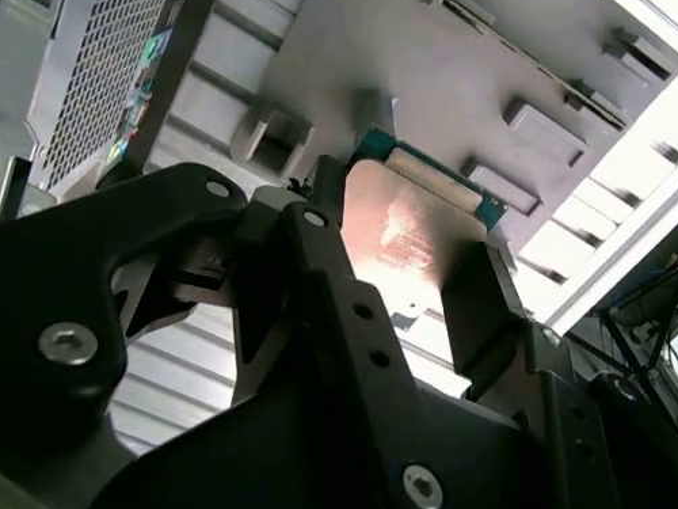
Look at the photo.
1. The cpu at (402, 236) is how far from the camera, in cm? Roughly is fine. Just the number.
15
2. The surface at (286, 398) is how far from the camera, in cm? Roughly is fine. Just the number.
8
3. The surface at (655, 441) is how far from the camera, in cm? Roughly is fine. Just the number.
9
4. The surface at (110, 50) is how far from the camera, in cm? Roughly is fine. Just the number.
24
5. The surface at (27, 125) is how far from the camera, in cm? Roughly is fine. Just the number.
19
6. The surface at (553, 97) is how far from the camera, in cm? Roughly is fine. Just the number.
34
